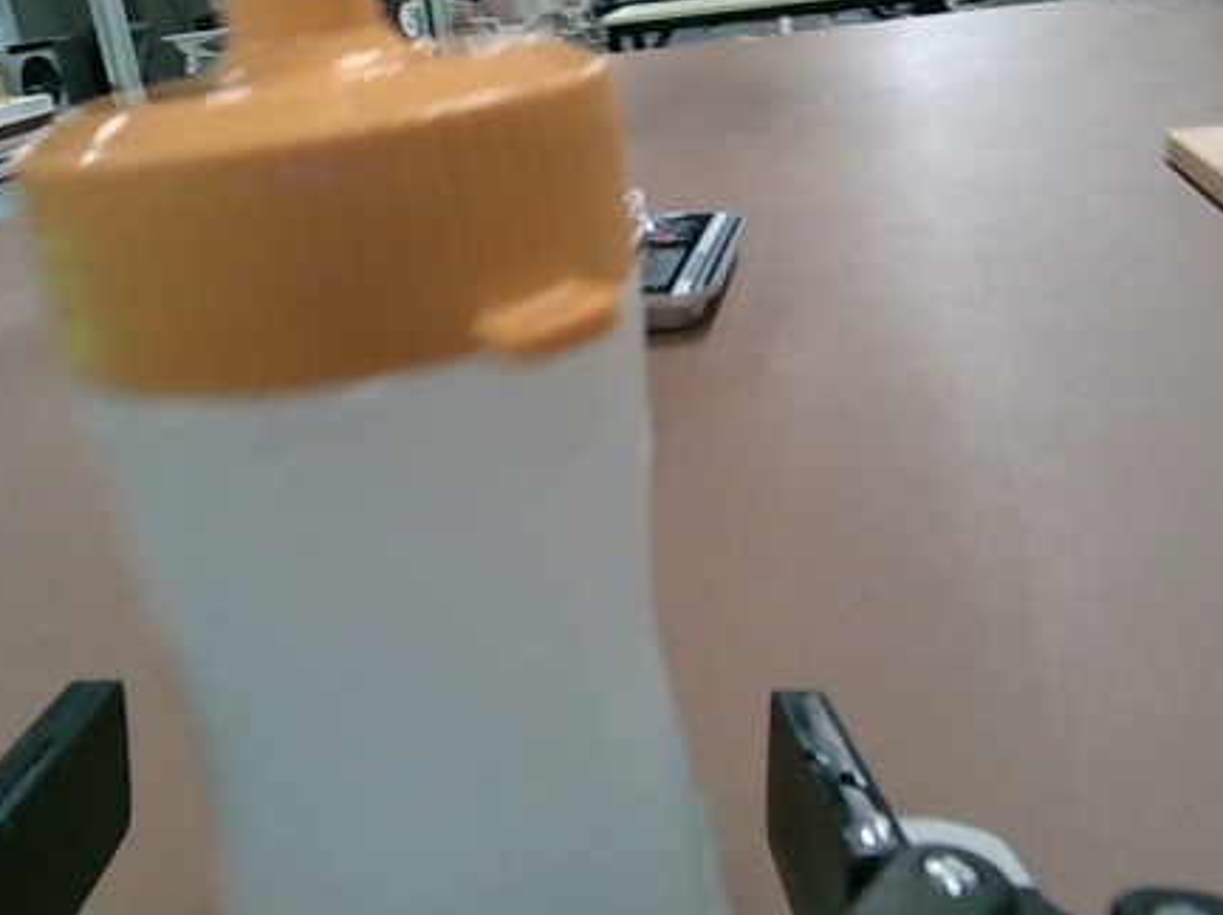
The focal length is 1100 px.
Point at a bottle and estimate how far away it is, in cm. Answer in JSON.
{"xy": [337, 266], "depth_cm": 6.9}
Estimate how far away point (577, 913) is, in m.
0.098
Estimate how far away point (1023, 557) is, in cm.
28.5
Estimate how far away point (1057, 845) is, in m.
0.198
